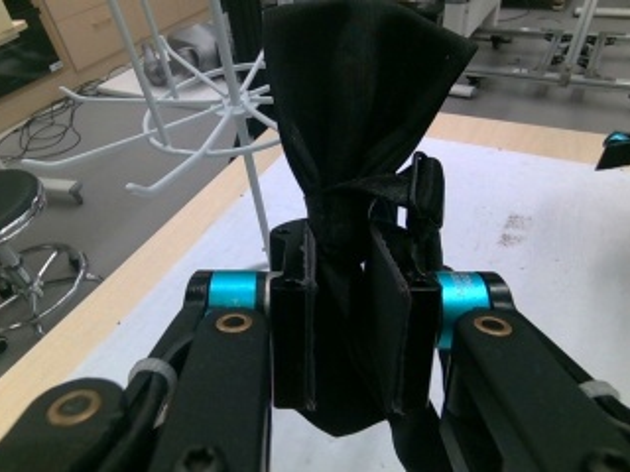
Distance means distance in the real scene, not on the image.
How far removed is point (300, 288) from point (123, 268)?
1.438 feet

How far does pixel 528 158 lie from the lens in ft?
1.69

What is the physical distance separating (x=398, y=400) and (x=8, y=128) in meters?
2.73

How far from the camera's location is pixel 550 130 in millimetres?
591

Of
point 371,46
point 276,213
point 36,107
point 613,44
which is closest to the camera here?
point 371,46

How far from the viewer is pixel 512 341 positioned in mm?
63

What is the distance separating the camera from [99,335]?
0.39 metres

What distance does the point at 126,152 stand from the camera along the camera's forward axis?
1.90 metres

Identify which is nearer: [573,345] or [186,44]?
[573,345]

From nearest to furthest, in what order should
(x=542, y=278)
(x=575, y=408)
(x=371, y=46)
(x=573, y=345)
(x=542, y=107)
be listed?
(x=575, y=408) → (x=371, y=46) → (x=573, y=345) → (x=542, y=278) → (x=542, y=107)

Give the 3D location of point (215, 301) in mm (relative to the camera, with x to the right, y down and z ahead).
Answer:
(-18, 12, 78)

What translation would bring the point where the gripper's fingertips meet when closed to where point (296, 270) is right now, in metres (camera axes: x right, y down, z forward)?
(-0.008, -0.001, -0.031)

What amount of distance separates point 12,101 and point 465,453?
2738mm

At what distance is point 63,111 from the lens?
2.28 m

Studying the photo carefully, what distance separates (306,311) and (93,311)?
0.41 meters

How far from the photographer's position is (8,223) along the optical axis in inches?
35.50

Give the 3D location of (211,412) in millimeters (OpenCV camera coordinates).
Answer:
(-12, 21, 50)

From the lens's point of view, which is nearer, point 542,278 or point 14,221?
point 542,278

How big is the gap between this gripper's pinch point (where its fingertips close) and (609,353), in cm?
31.2

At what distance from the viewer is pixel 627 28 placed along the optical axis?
2359mm

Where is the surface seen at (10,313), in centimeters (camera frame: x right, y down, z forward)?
(-90.3, 23.1, 121.9)

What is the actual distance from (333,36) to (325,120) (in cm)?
1.7

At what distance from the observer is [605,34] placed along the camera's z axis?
6.617 ft

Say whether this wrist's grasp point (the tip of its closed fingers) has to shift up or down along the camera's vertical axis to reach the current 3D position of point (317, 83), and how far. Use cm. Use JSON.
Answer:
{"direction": "up", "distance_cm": 3.9}

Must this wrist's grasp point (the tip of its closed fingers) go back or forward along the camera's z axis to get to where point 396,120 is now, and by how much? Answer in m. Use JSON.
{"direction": "back", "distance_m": 0.024}

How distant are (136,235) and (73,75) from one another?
1.50 meters

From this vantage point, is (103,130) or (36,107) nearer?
(103,130)
